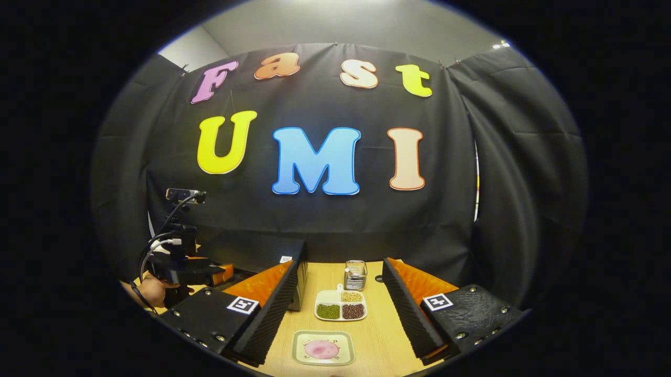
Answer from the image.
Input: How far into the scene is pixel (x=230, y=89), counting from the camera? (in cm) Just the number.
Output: 54.3
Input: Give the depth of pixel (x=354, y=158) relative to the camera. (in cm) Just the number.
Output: 63.7
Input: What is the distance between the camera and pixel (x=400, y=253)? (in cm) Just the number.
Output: 69.6
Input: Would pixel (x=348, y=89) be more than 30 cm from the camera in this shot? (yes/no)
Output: yes
